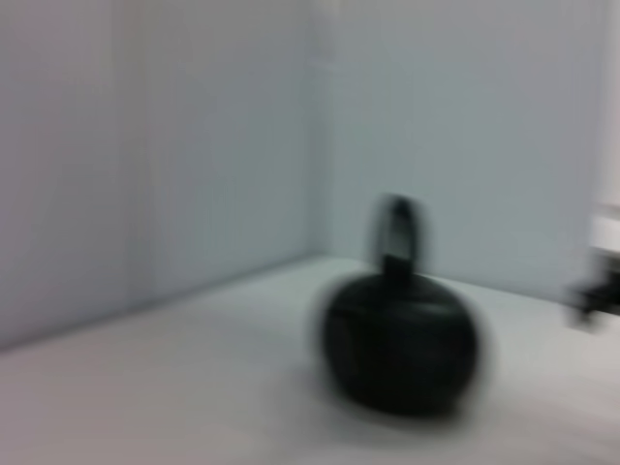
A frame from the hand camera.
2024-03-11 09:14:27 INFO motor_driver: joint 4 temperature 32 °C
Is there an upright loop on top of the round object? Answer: Yes, a loop stands upright on top of it.
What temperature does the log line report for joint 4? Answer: The log reports 32 °C for joint 4.
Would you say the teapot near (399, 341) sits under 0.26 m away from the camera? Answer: no
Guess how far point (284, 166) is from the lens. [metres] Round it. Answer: ~0.84 m
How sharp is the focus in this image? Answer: Very blurry
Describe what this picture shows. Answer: A blurry view of a round black object with a loop-shaped handle on top, resting on a white surface in front of pale grey panels, with part of something dark at the right edge.
